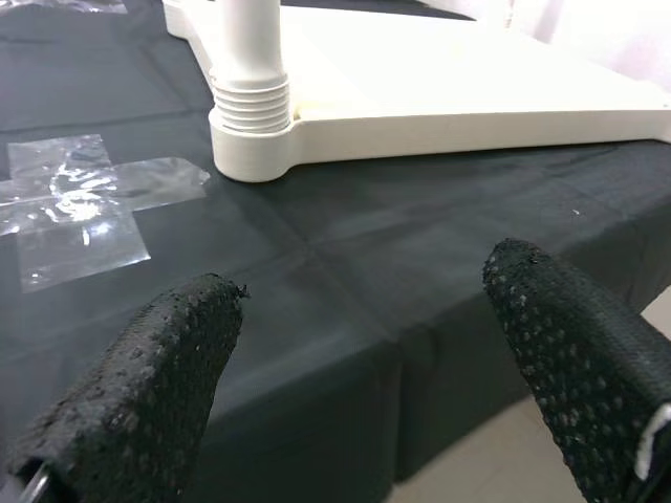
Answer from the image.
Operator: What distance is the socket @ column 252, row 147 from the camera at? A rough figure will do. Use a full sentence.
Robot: The camera sees the socket @ column 252, row 147 at a depth of 0.26 m.
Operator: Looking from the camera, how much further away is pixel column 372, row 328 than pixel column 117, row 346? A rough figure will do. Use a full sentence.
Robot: The depth of pixel column 372, row 328 exceeds that of pixel column 117, row 346 by 0.13 m.
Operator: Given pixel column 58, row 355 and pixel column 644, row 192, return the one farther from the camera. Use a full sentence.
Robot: Checking pixel column 58, row 355 against pixel column 644, row 192, the farther from the camera turns out to be pixel column 644, row 192.
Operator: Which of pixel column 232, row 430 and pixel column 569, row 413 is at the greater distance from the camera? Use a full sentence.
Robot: Out of pixel column 232, row 430 and pixel column 569, row 413, the one further from the camera is pixel column 232, row 430.
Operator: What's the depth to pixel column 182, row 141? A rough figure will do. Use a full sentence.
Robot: In camera coordinates, pixel column 182, row 141 has a depth of 0.31 m.
